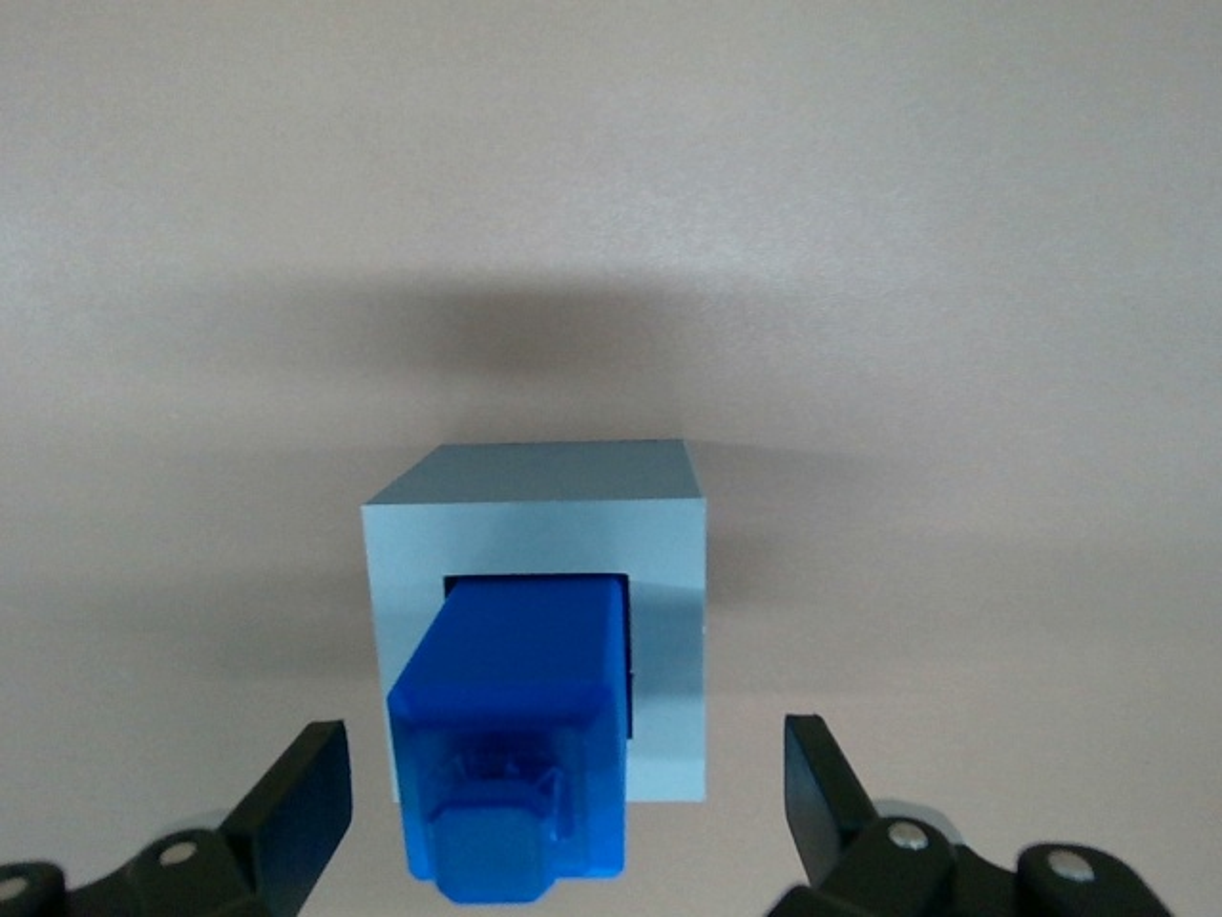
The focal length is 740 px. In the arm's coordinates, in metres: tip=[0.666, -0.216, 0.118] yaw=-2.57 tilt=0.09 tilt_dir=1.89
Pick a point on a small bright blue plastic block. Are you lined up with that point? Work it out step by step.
Small bright blue plastic block: pixel (506, 705)
Spot straight below the gripper: (573, 712)
Offset right in the picture ≈ -0.010 m
Offset up in the picture ≈ 0.012 m
Picture right, in the arm's axes = (cos(yaw), sin(yaw)) = (cos(-2.57), sin(-2.57)) = (-0.841, -0.541)
Picture up, in the arm's axes = (-sin(yaw), cos(yaw)) = (0.541, -0.841)
Move = offset right × picture right + offset up × picture up = -0.010 × (-0.841, -0.541) + 0.012 × (0.541, -0.841) = (0.015, -0.005) m
Target = tip + move = (0.666, -0.216) + (0.015, -0.005) = (0.681, -0.221) m
Distance to move = √(0.015² + (-0.005)²) = 0.016 m
Lined up (within 0.02 m)? 0.016 < 0.02, so yes
